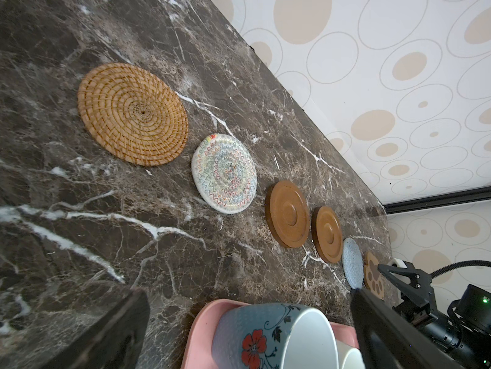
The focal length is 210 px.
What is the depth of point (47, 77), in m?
0.177
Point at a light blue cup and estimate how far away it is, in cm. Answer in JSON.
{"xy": [266, 336], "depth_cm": 16.1}
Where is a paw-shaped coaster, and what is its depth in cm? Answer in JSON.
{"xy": [373, 277], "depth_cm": 54.4}
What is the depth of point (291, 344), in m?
0.208
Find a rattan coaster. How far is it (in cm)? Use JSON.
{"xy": [131, 109], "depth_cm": 21.5}
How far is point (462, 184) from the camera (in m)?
0.679
